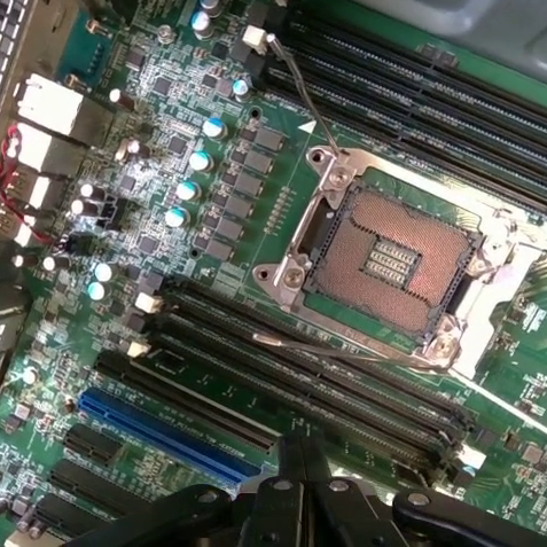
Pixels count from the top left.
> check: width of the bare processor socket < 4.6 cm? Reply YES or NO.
NO
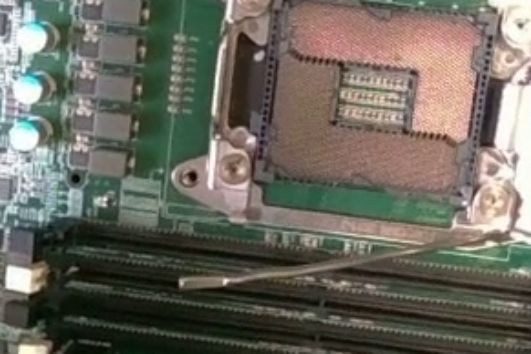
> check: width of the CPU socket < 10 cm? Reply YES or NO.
YES
